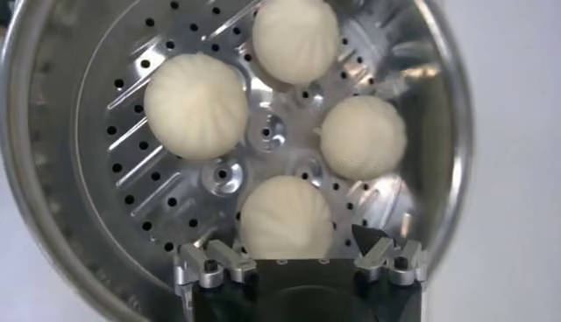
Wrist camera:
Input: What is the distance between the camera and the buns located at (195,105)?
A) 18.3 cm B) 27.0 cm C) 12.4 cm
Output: A)
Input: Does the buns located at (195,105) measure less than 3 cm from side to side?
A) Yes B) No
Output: B)
